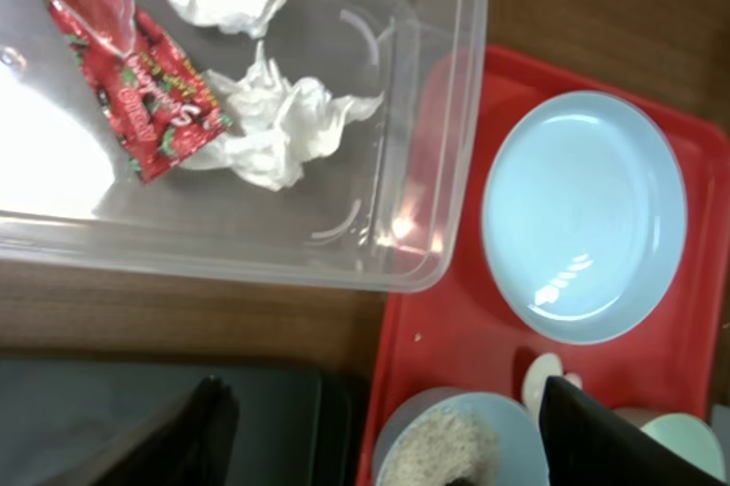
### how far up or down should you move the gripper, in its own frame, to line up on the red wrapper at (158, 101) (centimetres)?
4.0 cm up.

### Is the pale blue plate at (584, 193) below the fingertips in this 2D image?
No.

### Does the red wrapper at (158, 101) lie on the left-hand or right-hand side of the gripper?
Left.

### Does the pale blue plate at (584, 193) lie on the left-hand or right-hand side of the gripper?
Right.

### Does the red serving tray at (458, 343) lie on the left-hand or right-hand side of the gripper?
Right.

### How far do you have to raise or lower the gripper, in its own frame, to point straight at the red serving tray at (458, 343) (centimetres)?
12.8 cm down.

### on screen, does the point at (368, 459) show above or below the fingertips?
Below.

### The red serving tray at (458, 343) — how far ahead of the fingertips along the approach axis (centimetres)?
~17.8 cm.

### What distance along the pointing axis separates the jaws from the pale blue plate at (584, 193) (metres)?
~0.252 m.

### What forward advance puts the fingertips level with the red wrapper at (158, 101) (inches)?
~6.3 in.

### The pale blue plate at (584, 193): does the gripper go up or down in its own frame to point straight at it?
Down.

